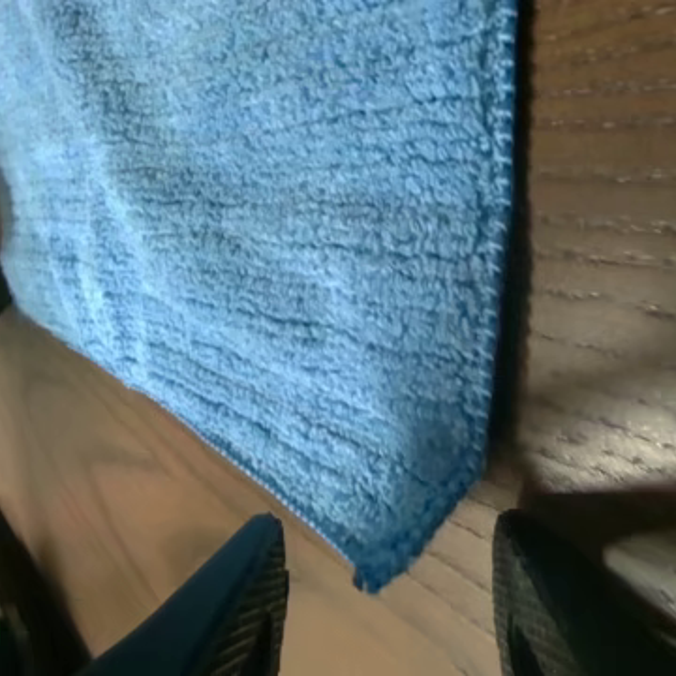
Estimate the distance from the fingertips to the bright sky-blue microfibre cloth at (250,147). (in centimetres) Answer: roughly 8.2 centimetres
